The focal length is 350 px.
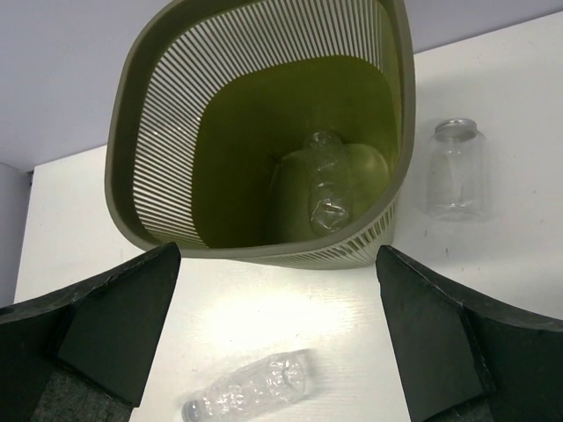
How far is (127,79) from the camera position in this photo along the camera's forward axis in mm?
316

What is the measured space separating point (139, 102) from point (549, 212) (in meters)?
0.504

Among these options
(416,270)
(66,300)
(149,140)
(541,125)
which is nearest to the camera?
(66,300)

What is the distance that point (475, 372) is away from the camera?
0.226 feet

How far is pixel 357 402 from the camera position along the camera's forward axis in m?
0.452

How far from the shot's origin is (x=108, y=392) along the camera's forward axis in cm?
9.5

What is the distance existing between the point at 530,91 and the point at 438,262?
28.1cm

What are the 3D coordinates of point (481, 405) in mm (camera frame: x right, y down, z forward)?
(40, 41, 70)

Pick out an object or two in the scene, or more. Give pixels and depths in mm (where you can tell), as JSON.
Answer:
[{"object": "bin", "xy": [265, 251], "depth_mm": 225}, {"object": "crushed bottle", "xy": [325, 196], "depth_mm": 480}, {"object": "clear jar-like container", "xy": [456, 171]}, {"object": "mid-table bottle", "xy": [251, 396], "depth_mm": 496}]

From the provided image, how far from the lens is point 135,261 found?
119 millimetres

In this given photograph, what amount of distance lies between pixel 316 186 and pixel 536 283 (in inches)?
11.92

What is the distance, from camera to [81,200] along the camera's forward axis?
2.366 ft

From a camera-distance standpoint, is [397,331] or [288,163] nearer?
[397,331]

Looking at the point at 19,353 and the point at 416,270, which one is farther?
the point at 416,270

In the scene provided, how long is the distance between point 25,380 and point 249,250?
0.542ft

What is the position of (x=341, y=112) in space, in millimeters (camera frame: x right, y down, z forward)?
(71, -130, 469)

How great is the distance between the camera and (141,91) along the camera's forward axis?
1.081 feet

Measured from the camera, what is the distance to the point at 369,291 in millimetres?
484
